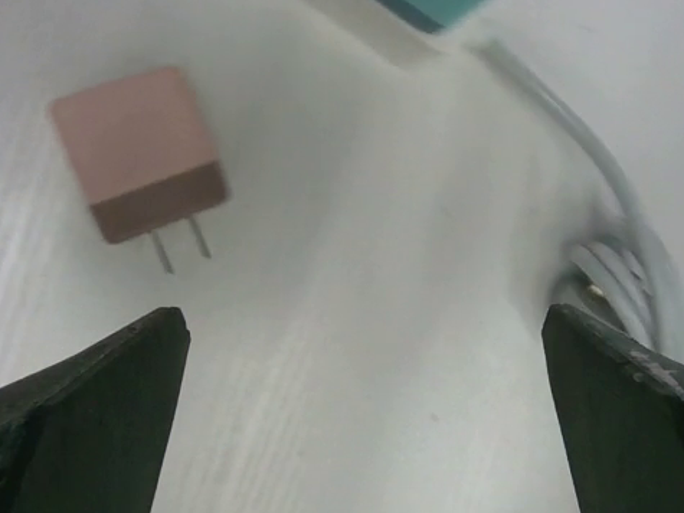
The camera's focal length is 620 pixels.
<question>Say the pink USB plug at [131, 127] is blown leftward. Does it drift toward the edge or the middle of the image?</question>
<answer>The edge</answer>
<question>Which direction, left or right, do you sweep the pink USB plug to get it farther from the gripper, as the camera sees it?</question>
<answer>Left</answer>
